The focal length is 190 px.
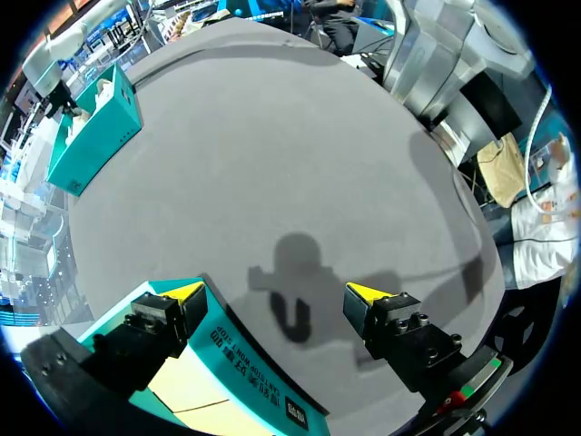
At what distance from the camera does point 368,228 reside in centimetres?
30.5

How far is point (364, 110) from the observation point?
37.1 cm

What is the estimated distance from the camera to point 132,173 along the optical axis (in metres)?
0.326

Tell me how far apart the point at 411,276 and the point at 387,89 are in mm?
817

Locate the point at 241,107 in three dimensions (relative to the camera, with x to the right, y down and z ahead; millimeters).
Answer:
(-96, -241, 365)

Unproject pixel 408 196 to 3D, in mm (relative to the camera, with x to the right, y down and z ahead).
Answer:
(245, -41, 321)

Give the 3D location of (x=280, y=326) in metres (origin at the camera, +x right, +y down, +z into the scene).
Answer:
(-0.007, 0.170, 0.265)

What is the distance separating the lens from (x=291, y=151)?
0.338m

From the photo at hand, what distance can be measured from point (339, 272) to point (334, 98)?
0.378 m

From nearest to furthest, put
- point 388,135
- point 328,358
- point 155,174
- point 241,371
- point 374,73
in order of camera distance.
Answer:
point 241,371 < point 328,358 < point 155,174 < point 388,135 < point 374,73

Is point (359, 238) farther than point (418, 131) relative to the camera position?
No

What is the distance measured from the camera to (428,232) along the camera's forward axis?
305mm

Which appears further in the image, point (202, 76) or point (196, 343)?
point (202, 76)

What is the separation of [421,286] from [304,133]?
1.227 ft

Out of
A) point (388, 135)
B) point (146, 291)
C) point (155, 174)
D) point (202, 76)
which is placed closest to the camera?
point (146, 291)

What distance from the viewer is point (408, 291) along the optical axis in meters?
0.279

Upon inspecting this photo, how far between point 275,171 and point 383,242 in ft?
0.738

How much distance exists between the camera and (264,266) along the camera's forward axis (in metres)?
0.288

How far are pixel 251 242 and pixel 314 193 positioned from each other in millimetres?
132

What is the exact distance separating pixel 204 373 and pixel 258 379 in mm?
95

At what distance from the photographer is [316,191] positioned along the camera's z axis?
0.319 meters

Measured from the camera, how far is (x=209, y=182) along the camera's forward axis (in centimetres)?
32.1

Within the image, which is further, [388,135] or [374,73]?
[374,73]
